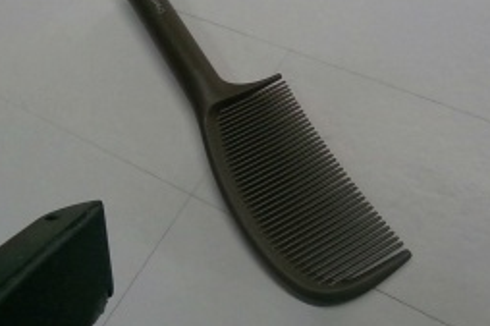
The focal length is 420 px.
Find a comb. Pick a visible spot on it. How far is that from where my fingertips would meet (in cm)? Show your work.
Where the fingertips would meet: pixel (308, 218), depth ≈ 11.2 cm
Comb: pixel (328, 245), depth ≈ 17.0 cm
Forward = object depth - fingertip depth = 17.0 - 11.2 = 5.8 cm
Right of the fingertips ≈ 1.3 cm
Down from the fingertips ≈ 1.4 cm
Straight-line distance = √(forward² + right² + down²) = √(5.8² + 1.3² + 1.4²) = 6.1 cm
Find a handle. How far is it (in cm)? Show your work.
Pixel: (203, 83)
Edge pixels: (155, 41), (182, 25)
Apparent size = √((182 - 155)² + (41 - 25)²) = 31 px
True size ≈ 1.6 cm
Depth = focal length · true size / apparent size = 420 · 1.6 / 31 = 21.7 cm
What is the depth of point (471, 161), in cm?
18.3
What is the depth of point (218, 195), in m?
0.189
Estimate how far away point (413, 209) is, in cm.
17.7
